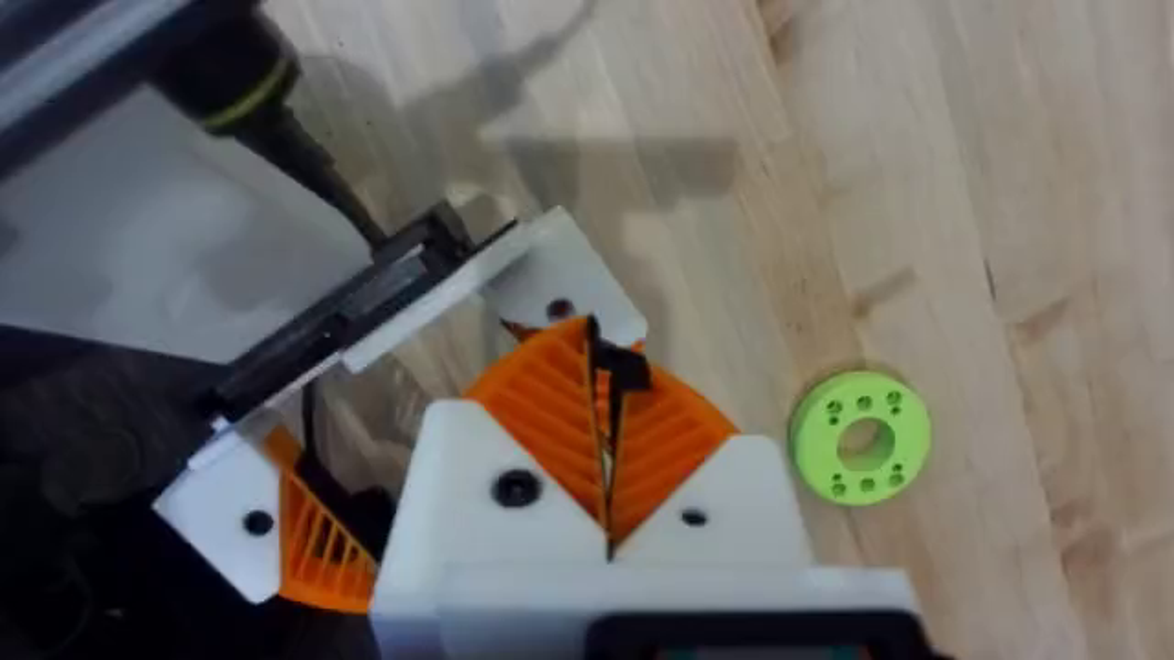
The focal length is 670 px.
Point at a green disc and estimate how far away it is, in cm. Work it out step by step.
Location: (857, 475)
Opposite edges: (791, 439), (929, 439)
Apparent span = 929 - 791 = 138 px
True span ≈ 8.9 cm
Depth = focal length * true span / apparent span = 670 * 8.9 / 138 = 43.2 cm
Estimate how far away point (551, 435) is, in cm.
16.6
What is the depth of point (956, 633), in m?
0.489
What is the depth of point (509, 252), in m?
0.212
